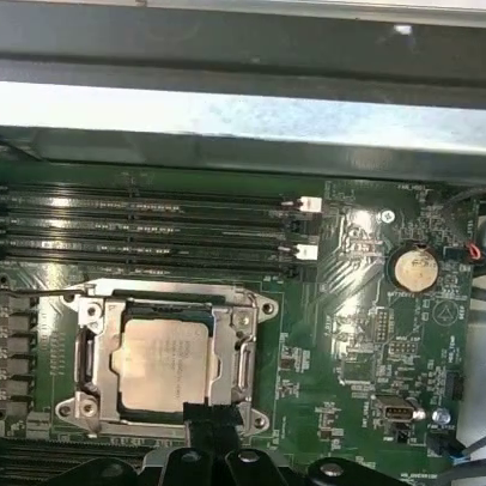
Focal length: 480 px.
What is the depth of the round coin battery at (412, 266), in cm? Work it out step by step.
Physical size ≈ 2.4 cm
Edges: (387, 260), (438, 274)
Size in pixels = √((438 − 387)² + (274 − 260)²) = 53 px
Distance from the camera = focal length × physical size ÷ size in pixels = 480 × 2.4 ÷ 53 = 21.7 cm
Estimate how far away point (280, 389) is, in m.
0.23
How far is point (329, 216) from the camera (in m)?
0.22
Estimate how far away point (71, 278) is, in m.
0.23
